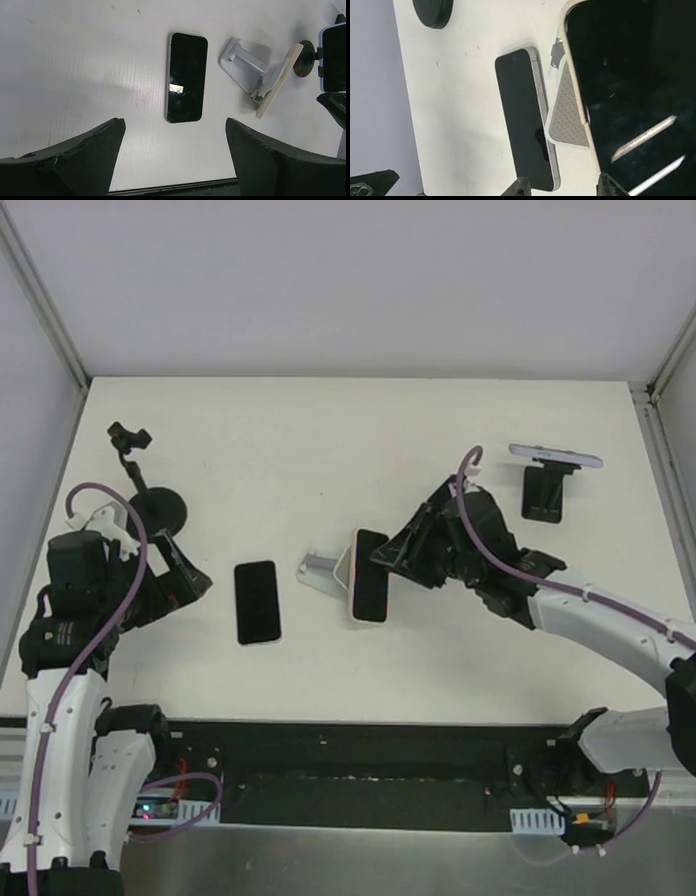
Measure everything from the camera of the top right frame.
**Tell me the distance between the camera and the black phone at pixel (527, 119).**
It's roughly 36.7 cm from the lens.

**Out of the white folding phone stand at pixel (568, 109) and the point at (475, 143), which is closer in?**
It's the white folding phone stand at pixel (568, 109).

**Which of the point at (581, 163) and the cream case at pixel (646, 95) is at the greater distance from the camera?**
It's the point at (581, 163).

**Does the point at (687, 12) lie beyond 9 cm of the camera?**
Yes

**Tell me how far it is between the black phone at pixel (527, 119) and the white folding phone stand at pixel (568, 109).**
It comes to 16.3 cm.

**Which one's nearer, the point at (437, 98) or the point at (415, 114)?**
The point at (437, 98) is nearer.

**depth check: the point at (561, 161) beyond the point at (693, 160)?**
Yes

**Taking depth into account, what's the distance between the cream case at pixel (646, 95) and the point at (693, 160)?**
My estimate is 4.8 cm.

